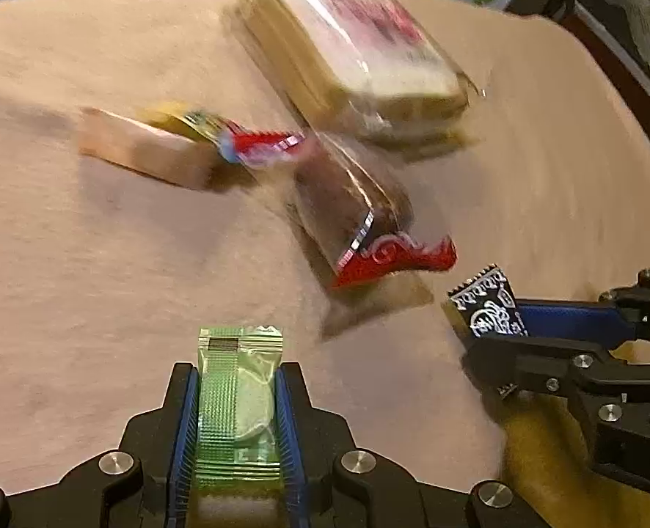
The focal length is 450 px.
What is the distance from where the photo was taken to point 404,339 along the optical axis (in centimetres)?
16.7

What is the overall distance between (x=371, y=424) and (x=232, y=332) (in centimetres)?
6.1

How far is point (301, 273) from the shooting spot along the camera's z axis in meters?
0.160

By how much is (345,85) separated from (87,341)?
0.128 meters

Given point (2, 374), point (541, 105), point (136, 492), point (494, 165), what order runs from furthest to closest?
point (541, 105), point (494, 165), point (2, 374), point (136, 492)

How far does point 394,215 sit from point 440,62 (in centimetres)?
10.2

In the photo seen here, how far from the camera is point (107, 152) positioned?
144 millimetres

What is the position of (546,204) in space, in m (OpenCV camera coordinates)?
(0.129, -0.033, 0.234)

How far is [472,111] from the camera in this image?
9.37 inches

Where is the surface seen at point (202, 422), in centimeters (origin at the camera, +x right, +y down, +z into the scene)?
(-3.1, 4.2, 11.0)

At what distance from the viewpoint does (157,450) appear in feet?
0.265

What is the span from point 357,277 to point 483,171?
0.404ft

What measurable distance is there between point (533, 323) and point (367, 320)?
0.227 ft

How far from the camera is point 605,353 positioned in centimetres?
11.6

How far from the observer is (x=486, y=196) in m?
0.214

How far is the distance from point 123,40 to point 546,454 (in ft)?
0.836

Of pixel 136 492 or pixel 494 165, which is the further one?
pixel 494 165

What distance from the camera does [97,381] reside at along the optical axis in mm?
119

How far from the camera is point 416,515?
68mm

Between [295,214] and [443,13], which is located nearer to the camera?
[295,214]

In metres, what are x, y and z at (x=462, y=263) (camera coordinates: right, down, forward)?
(0.061, 0.000, 0.191)

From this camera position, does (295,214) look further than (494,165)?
No

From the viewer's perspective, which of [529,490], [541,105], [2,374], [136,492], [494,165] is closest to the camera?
[136,492]
